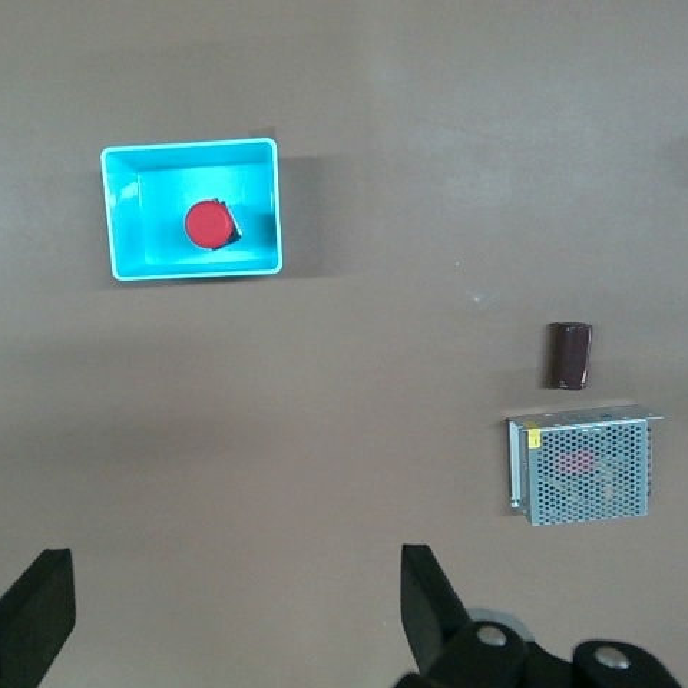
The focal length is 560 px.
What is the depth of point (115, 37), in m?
0.50
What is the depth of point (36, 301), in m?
0.55
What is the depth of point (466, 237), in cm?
51.8
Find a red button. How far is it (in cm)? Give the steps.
Pixel: (208, 221)
Endpoints: (198, 202), (220, 246)
Size in pixels = √((220 − 198)² + (246 − 202)²) = 49 px
Physical size ≈ 3.8 cm
Depth = focal length × physical size ÷ size in pixels = 560 × 3.8 ÷ 49 = 43.4 cm
